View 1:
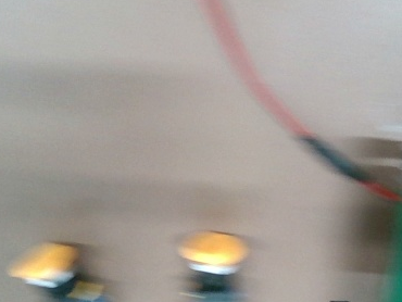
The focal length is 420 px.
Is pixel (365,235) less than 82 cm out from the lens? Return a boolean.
true
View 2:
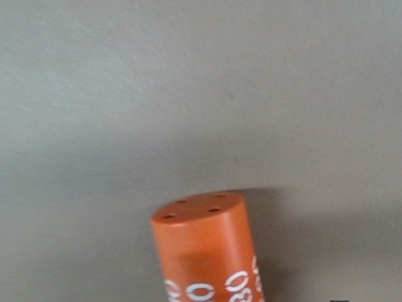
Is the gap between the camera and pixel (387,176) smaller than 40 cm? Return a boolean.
true
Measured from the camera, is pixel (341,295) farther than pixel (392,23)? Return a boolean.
true
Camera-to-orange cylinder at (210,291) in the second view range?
~19.1 cm
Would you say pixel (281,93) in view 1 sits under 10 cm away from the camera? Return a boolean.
false
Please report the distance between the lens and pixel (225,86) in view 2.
~20.8 cm
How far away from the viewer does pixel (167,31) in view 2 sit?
~21.0 cm
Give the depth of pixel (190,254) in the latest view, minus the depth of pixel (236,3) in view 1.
-10.7 cm
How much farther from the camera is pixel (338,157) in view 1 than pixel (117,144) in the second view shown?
9.4 cm
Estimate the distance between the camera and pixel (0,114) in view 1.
~33.2 cm
